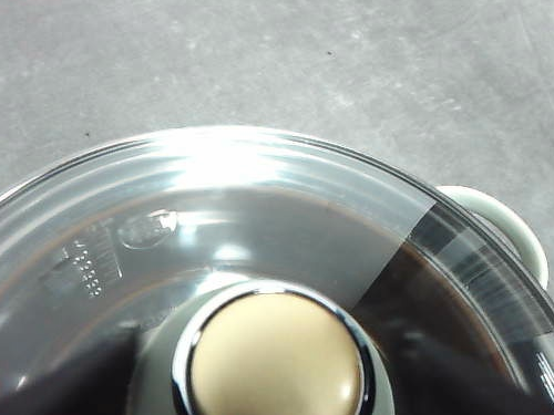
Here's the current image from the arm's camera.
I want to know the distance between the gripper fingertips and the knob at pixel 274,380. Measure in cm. The fingertips are 2.3 centimeters from the knob at pixel 274,380.
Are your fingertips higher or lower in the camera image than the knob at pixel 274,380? In the camera image, the fingertips appear higher than the knob at pixel 274,380.
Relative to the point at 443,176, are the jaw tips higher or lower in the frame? In the frame, the jaw tips appear lower than the point at 443,176.
